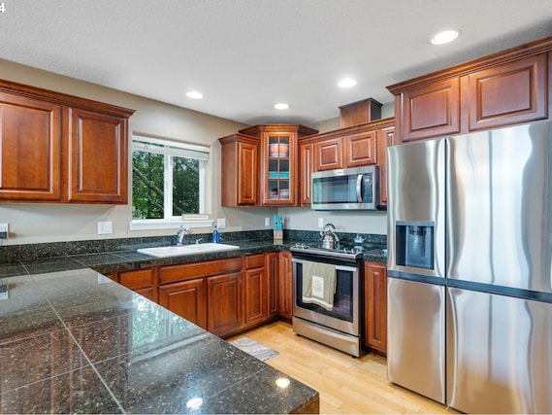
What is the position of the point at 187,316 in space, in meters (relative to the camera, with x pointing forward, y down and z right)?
(2.69, 0.95, -0.78)

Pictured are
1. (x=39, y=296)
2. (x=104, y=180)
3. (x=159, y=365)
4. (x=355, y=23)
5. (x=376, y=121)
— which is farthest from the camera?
(x=376, y=121)

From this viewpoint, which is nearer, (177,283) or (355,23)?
(355,23)

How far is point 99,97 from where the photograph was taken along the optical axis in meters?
2.73

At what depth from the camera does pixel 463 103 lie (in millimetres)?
2103

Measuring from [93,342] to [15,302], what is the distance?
2.22 ft

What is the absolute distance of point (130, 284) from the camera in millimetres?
2308

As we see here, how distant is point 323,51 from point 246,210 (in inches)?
86.8

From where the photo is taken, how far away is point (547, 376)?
1672mm

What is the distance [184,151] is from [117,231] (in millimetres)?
1141

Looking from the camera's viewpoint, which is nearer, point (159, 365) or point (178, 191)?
point (159, 365)

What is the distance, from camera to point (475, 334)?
188 centimetres

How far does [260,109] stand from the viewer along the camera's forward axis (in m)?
3.44

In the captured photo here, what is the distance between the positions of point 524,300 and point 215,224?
2852 millimetres

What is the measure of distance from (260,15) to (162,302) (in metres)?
2.18

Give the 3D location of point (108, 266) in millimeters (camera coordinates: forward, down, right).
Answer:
(2159, 418, -1188)

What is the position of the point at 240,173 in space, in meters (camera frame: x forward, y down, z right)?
(3.56, -0.39, -0.42)

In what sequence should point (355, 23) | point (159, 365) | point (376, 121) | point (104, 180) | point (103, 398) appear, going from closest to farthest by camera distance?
point (103, 398)
point (159, 365)
point (355, 23)
point (104, 180)
point (376, 121)

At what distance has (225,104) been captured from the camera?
3254 mm

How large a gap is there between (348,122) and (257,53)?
4.76 ft

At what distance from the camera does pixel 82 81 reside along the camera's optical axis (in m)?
2.63

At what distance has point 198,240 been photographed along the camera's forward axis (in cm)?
342
